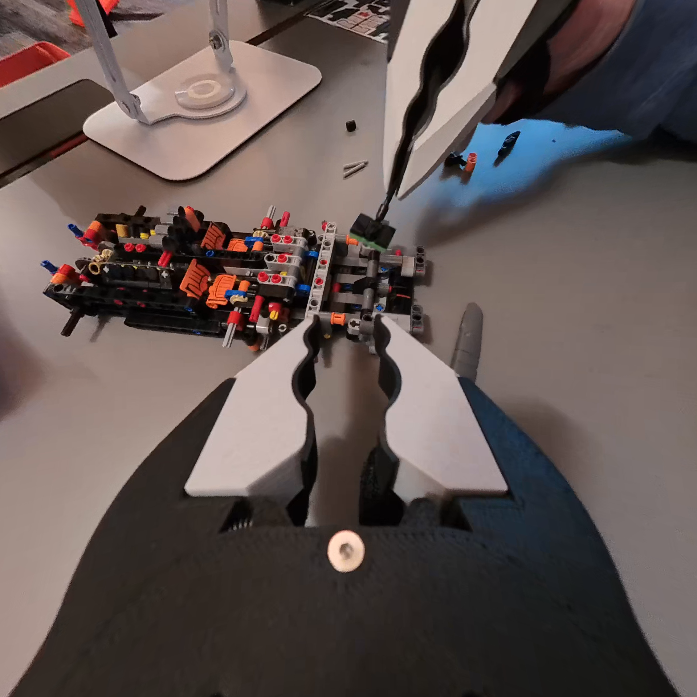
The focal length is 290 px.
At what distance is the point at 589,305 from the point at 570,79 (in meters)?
0.15

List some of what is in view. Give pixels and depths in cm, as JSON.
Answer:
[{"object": "small black bush", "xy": [350, 125], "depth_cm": 28.9}, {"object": "small black-and-green block", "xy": [371, 235], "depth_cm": 16.9}, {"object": "lego chassis", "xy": [241, 271], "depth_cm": 19.6}, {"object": "grey table", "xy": [565, 339], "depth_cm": 19.5}]

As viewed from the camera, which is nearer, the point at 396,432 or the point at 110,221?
the point at 396,432

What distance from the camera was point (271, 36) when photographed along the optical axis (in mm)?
381

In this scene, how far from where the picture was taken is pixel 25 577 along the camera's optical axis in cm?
14.9

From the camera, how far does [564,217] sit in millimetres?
239

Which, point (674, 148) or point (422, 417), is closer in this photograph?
point (422, 417)

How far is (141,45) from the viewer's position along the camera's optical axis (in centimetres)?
37.9

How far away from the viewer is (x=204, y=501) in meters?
0.06

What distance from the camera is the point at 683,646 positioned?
0.13 m

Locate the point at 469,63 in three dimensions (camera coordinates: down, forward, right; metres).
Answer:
(-0.139, 0.143, 0.059)

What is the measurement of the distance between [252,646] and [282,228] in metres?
0.20

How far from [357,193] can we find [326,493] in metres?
0.24

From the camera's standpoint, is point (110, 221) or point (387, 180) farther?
point (110, 221)

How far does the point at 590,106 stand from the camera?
0.715 ft

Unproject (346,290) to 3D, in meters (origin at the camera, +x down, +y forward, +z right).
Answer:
(-0.041, 0.210, -0.002)

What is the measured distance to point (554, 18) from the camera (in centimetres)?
12.8

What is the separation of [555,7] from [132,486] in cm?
23.4
